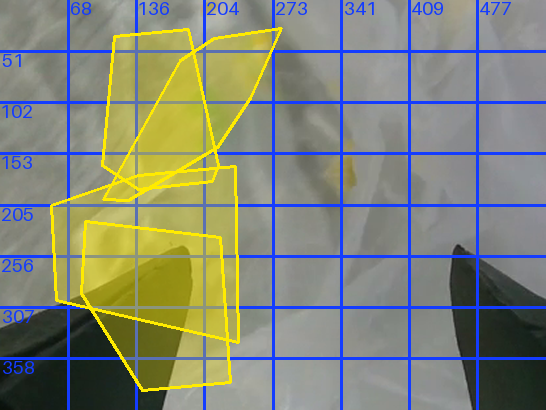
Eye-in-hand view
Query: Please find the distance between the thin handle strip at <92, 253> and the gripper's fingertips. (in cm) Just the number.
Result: 25.1
